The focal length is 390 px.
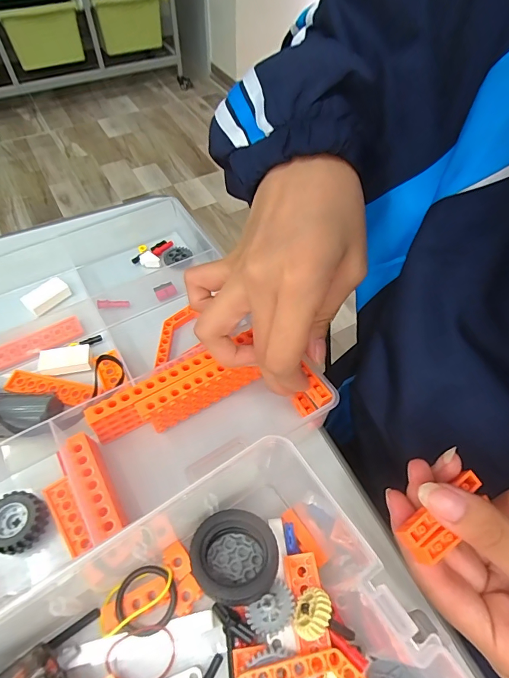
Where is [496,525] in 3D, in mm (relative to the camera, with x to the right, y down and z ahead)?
(103, 79, 167)

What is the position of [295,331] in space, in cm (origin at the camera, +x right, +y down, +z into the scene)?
(2.1, -0.4, 19.5)

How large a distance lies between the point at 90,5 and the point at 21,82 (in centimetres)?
40.6

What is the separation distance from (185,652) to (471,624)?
0.147 metres

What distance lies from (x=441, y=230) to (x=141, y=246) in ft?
0.795

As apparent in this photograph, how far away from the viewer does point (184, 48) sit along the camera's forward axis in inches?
67.70

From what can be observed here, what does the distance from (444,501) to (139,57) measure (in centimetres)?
211.9

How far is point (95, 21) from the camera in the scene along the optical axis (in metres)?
1.562

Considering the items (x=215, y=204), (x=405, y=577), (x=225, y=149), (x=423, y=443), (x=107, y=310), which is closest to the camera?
(x=405, y=577)

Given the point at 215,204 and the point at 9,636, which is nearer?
the point at 9,636

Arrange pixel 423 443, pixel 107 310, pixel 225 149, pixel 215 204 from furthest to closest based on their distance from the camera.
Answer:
pixel 215 204 → pixel 107 310 → pixel 423 443 → pixel 225 149

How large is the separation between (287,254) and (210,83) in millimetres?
2067

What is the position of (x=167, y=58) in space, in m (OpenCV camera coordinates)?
(-0.386, -1.252, 1.749)

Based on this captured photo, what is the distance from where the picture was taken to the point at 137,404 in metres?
0.232

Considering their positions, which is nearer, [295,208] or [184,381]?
[295,208]

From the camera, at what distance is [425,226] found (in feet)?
0.780

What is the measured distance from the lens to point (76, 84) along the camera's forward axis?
5.244ft

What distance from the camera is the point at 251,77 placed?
249 mm

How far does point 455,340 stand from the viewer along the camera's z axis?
244 millimetres

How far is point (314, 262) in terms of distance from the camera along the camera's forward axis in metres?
0.188

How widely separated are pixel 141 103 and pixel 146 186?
24.12 inches

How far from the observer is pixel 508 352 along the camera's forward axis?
220mm

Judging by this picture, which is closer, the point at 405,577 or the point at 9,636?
the point at 9,636
